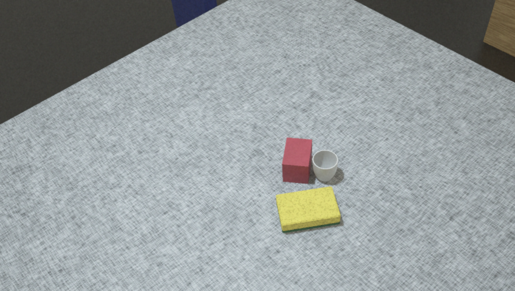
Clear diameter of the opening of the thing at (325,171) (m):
0.043
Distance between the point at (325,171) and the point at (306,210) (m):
0.083
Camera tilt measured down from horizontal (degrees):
48
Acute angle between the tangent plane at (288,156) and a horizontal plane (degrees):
0
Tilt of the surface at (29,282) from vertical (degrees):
90
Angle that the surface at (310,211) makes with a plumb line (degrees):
90
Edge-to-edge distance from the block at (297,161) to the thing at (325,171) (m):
0.005
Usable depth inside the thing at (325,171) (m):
0.044
